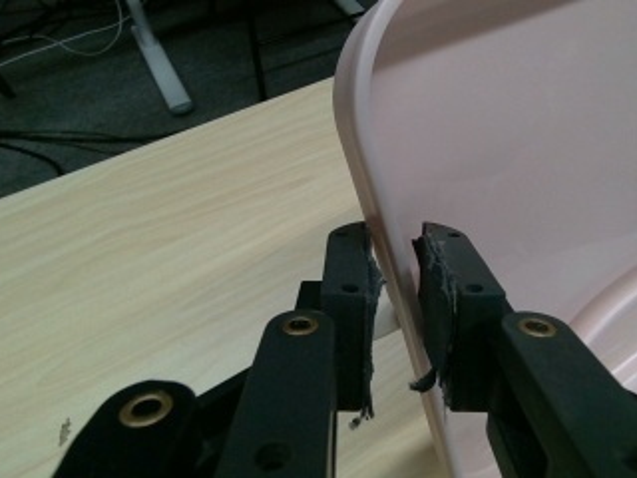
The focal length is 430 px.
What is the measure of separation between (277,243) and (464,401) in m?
0.279

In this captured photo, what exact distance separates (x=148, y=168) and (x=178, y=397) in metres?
0.374

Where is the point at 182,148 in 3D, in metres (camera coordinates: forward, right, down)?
(0.415, -0.125, -0.084)

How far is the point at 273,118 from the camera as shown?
43.2cm

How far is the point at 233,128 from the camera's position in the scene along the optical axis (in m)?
0.427

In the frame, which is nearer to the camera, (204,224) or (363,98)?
(363,98)

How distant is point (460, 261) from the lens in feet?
0.281

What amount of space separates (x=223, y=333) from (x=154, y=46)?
1.510 meters

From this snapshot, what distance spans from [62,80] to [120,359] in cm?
152.4

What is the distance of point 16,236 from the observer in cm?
36.7

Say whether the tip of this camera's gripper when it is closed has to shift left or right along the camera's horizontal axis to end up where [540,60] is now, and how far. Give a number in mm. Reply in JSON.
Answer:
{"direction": "right", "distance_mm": 56}

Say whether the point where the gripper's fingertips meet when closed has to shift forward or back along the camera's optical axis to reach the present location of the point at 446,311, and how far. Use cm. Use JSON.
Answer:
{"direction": "back", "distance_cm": 3.3}

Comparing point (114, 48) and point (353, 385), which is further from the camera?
point (114, 48)

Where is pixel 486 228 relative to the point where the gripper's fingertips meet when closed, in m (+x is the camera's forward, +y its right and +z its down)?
(0.041, 0.041, -0.012)

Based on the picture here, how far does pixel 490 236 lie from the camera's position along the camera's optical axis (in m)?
0.155

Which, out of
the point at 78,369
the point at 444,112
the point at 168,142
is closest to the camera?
the point at 444,112

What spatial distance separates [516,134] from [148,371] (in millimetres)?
269

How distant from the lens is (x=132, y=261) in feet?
1.141

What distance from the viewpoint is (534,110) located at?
0.484 feet

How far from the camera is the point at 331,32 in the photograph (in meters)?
1.585

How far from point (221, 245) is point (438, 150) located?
9.80 inches

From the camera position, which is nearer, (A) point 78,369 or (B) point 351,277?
(B) point 351,277

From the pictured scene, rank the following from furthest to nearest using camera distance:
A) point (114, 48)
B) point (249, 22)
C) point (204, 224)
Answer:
point (114, 48) > point (249, 22) > point (204, 224)

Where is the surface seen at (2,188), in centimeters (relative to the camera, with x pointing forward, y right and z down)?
(125.8, -85.7, -13.9)

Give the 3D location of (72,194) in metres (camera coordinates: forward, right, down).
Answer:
(0.389, -0.209, -0.038)

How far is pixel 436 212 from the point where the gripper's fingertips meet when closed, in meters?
0.037

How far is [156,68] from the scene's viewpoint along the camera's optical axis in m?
1.475
